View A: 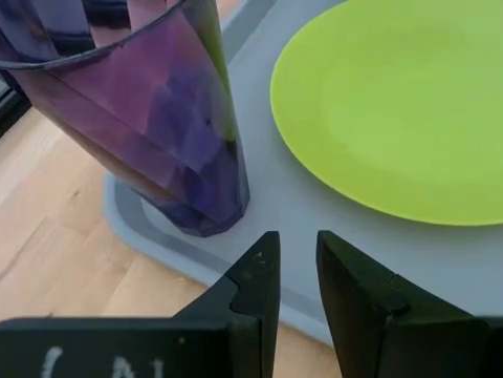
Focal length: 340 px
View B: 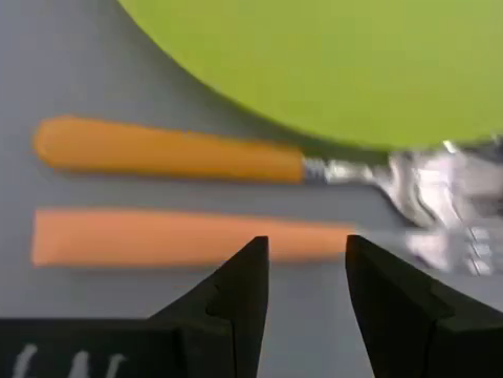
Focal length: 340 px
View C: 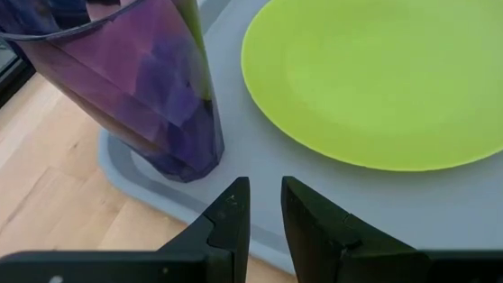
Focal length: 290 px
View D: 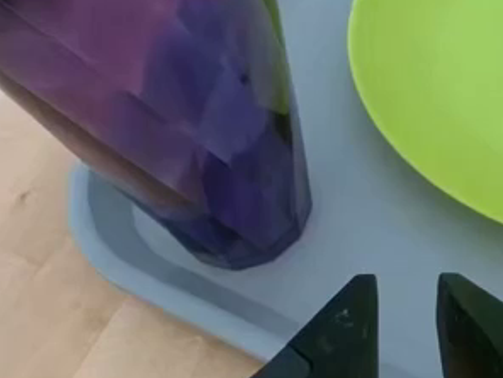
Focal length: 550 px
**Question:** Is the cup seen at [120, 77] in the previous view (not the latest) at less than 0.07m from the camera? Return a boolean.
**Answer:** false

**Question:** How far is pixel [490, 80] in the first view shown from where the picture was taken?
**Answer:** around 0.253m

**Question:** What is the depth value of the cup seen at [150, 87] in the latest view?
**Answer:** around 0.140m

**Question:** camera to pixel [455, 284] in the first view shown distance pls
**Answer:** around 0.196m

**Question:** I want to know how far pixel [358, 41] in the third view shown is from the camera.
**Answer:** around 0.287m

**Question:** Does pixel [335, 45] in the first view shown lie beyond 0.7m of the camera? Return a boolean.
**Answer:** false

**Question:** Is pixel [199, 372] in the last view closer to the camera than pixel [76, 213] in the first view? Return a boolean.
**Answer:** true

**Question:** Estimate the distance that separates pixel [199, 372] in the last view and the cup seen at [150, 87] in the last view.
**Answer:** around 0.130m

